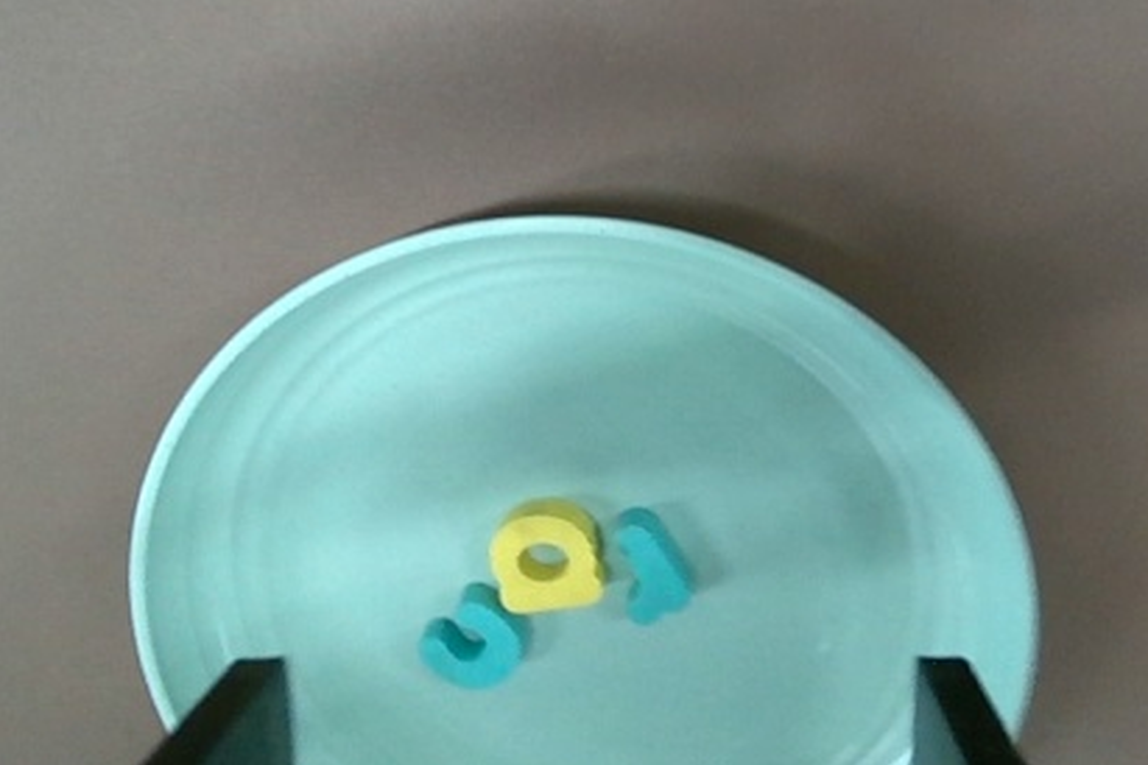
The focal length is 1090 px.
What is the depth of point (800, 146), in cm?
22.3
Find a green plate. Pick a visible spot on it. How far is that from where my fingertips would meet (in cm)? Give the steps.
Where the fingertips would meet: at (605, 683), depth ≈ 16.4 cm
Green plate: at (330, 403), depth ≈ 23.1 cm
Ahead = object depth - fingertip depth = 23.1 - 16.4 = 6.7 cm
Right of the fingertips ≈ -6.3 cm
Down from the fingertips ≈ -3.5 cm
Distance = sqrt(ahead^2 + right^2 + down^2) = sqrt(6.7^2 + (-6.3)^2 + (-3.5)^2) = 9.8 cm
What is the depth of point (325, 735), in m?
0.258
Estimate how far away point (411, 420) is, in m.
0.236
